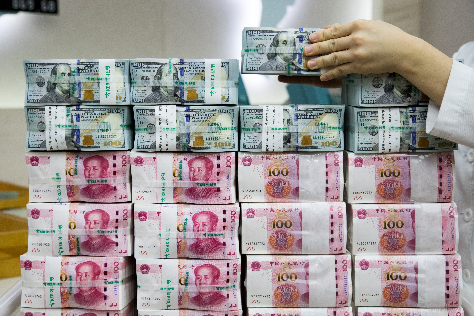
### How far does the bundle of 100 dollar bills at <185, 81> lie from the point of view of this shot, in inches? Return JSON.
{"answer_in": 23.0}

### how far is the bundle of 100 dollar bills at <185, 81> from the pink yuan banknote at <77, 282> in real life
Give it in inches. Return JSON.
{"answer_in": 13.2}

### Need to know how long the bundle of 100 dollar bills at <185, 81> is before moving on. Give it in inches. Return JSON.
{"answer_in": 6.0}

